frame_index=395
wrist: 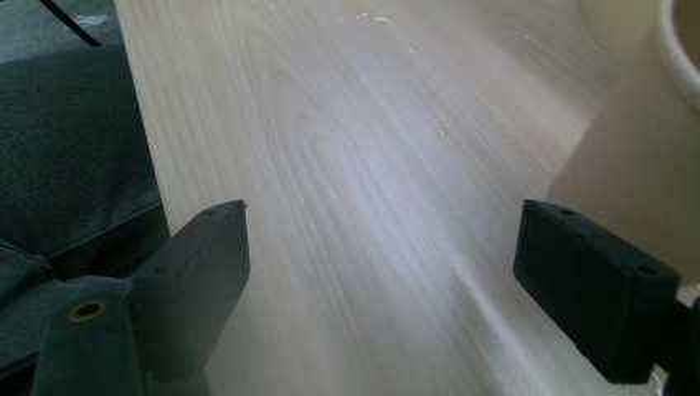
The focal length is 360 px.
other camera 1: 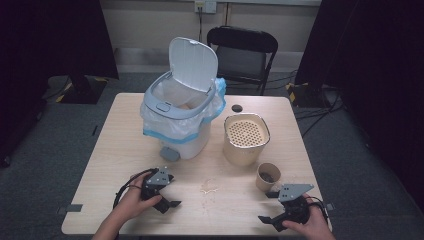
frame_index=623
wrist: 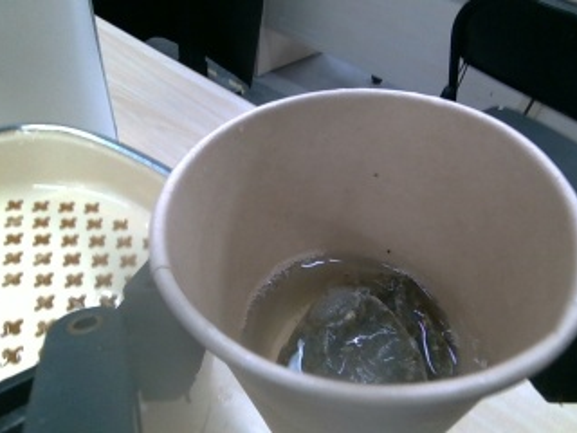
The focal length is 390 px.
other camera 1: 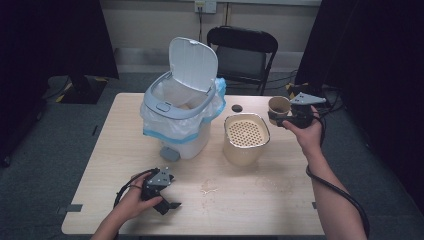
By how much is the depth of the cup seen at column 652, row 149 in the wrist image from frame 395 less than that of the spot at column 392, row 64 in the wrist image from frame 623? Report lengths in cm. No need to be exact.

142 cm

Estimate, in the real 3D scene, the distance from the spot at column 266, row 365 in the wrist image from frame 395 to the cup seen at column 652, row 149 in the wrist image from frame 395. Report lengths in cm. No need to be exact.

13 cm

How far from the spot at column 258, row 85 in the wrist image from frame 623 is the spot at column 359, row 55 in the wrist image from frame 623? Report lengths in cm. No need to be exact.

51 cm

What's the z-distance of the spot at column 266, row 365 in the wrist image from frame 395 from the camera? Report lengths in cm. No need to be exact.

12 cm

